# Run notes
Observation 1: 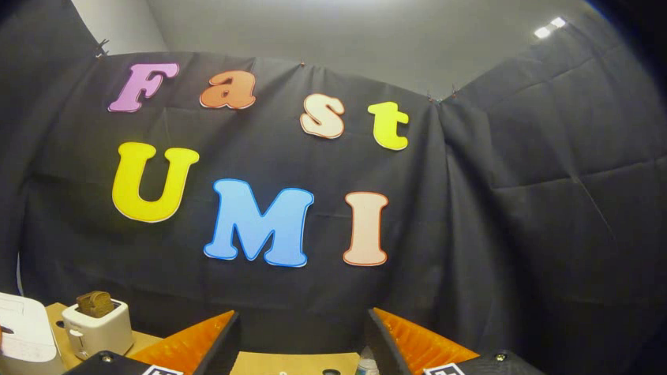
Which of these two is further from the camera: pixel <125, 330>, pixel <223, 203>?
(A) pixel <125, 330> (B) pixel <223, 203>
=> B
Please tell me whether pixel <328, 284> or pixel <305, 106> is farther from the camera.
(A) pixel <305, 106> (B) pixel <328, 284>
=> A
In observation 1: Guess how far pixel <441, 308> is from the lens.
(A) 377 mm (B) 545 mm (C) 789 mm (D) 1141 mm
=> C
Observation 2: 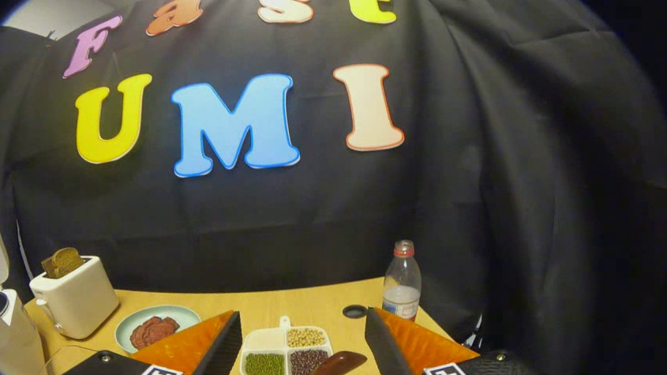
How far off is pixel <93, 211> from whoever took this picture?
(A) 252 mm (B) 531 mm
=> B
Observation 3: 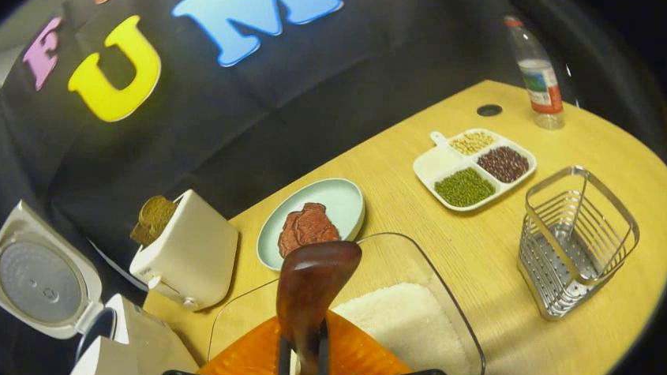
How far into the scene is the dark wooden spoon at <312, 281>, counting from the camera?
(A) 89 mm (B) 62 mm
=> A
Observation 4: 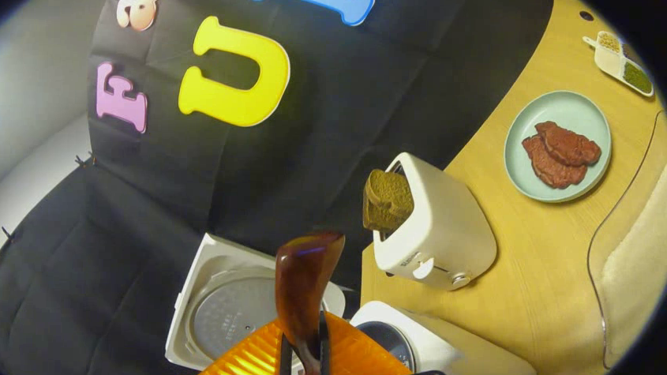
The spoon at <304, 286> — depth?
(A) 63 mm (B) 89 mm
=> B
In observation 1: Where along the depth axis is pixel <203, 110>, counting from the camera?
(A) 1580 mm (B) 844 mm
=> B
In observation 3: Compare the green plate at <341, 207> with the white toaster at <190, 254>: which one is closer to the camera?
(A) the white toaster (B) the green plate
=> A
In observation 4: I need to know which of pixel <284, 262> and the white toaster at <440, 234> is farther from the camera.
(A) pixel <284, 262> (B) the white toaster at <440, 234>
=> B
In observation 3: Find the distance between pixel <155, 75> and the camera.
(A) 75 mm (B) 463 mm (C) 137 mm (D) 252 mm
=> B
